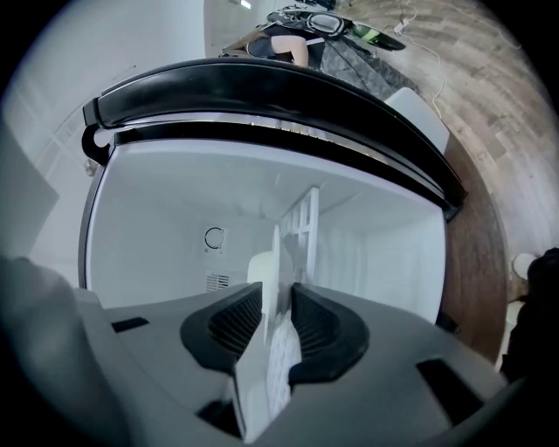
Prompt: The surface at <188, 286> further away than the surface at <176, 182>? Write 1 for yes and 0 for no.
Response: 1

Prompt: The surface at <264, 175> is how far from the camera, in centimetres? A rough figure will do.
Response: 11

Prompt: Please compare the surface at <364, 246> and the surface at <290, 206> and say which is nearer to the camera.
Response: surface at <290, 206>

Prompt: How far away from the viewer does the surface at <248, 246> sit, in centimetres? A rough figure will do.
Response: 28

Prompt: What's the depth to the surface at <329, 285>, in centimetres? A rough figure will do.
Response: 29

